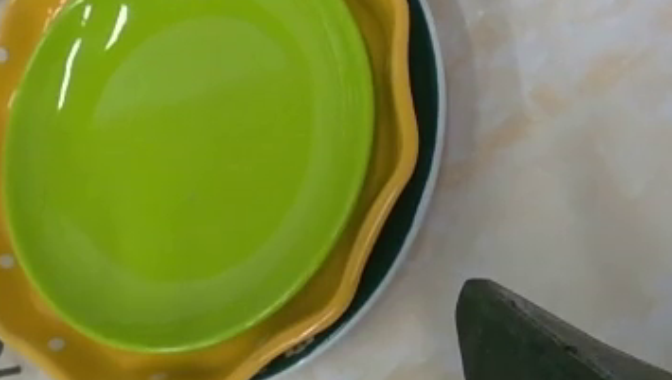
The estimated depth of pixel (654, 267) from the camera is 25 centimeters.
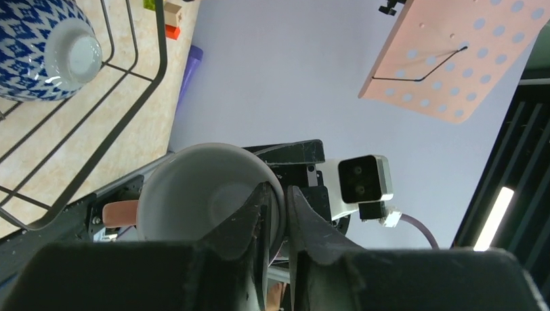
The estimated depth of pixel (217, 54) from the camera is 84 centimeters.
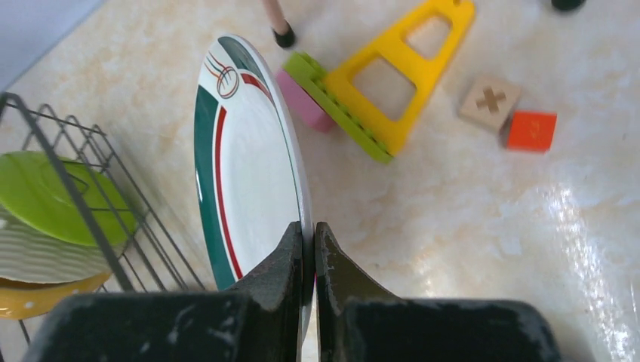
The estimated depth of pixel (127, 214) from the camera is 40 centimeters.
